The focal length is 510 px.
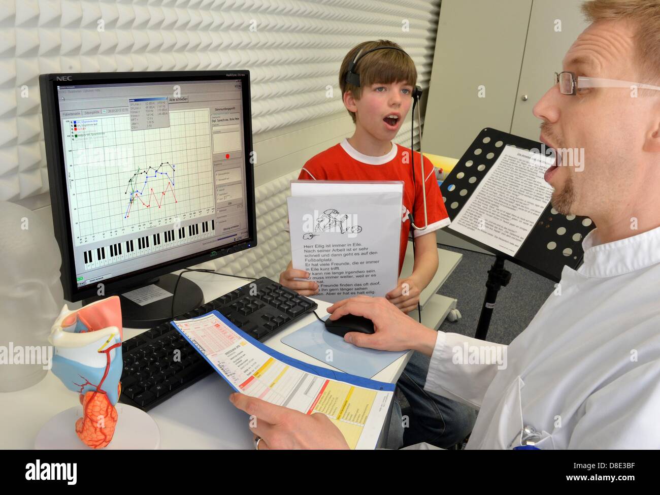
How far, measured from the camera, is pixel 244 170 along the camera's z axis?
3.84 feet

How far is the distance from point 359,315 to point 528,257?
2.18 feet

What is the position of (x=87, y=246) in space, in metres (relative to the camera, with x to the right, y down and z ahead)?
(-0.44, 0.00, 0.91)

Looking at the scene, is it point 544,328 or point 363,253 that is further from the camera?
point 363,253

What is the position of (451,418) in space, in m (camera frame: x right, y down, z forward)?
(0.35, 0.49, 1.45)

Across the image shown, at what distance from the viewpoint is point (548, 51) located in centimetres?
322

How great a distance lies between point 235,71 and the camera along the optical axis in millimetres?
1090

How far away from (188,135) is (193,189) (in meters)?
0.11

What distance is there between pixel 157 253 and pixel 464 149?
2.93 metres

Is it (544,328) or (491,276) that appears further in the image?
(491,276)

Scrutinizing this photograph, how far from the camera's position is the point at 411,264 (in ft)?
6.62

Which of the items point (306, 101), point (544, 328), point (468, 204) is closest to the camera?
point (544, 328)

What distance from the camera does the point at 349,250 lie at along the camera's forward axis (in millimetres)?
1184

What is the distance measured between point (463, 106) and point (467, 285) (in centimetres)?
126

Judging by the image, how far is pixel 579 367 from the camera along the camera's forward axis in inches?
29.8

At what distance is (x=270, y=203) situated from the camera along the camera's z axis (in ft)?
6.38

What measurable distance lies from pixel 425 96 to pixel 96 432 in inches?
138

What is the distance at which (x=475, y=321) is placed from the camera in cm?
283

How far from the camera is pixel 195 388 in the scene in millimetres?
827

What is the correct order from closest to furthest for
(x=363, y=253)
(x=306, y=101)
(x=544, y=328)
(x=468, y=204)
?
(x=544, y=328)
(x=363, y=253)
(x=468, y=204)
(x=306, y=101)

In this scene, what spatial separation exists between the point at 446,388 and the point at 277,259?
3.58 ft

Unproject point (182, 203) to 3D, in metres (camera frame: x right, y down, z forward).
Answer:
(-0.31, -0.09, 1.06)

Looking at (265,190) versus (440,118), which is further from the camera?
(440,118)
